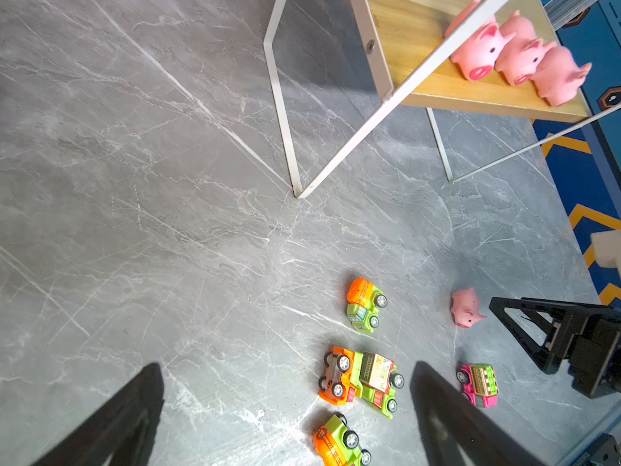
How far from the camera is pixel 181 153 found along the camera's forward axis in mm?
256

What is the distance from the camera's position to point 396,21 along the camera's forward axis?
0.613ft

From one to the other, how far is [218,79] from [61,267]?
237mm

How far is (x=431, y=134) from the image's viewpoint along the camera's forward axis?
0.45 meters

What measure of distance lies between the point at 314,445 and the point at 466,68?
1.077 ft

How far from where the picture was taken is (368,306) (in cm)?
28.8

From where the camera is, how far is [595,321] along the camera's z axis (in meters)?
0.26

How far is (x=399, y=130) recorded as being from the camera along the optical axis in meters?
0.42

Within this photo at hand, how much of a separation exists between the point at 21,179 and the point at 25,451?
187 millimetres

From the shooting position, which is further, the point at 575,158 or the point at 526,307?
the point at 575,158

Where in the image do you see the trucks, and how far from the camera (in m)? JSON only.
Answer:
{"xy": [365, 379], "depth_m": 0.269}

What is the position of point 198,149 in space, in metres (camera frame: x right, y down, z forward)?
(-0.119, -0.083, 0.266)

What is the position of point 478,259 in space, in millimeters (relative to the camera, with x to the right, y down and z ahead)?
(260, 38, 432)

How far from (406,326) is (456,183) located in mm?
251

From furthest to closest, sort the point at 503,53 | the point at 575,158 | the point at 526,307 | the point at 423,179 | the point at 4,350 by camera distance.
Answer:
the point at 575,158, the point at 423,179, the point at 526,307, the point at 503,53, the point at 4,350

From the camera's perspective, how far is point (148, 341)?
20.9cm

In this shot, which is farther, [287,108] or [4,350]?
[287,108]

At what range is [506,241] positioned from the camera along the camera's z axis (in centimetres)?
47.7
